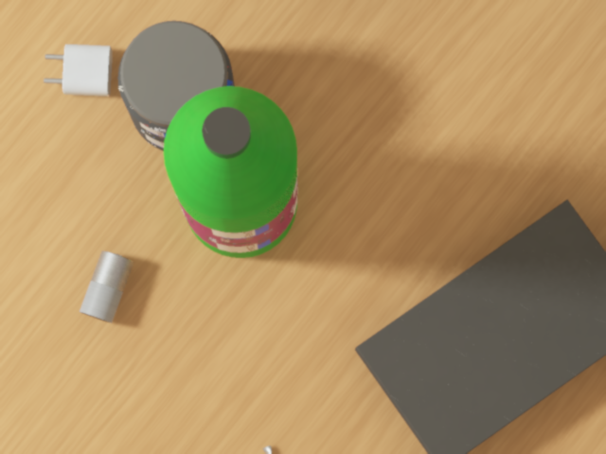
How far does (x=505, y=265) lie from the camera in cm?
148.4

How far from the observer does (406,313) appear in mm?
1479

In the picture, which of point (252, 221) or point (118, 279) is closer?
point (252, 221)

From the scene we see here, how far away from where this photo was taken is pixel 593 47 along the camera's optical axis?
60.61 inches

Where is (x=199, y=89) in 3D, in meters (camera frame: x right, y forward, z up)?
(-0.075, 1.416, 0.099)

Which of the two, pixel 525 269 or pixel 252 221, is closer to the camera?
pixel 252 221

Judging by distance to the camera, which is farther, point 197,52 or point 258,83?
point 258,83

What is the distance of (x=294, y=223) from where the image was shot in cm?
152.1

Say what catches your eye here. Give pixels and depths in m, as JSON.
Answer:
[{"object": "charger", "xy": [84, 70], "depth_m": 1.513}, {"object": "battery", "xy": [106, 287], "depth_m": 1.488}]

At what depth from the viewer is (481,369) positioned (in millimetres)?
1473

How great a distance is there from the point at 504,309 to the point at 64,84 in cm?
37.7

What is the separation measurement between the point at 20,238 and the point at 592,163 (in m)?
0.45

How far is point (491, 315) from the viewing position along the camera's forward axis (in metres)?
1.48

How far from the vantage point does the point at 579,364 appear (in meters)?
1.47

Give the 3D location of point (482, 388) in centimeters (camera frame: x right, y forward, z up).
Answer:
(13.4, 147.2, -12.1)

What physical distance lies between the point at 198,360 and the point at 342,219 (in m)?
0.15

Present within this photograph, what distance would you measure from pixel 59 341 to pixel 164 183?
14.7 centimetres

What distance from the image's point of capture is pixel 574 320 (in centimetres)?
147.8
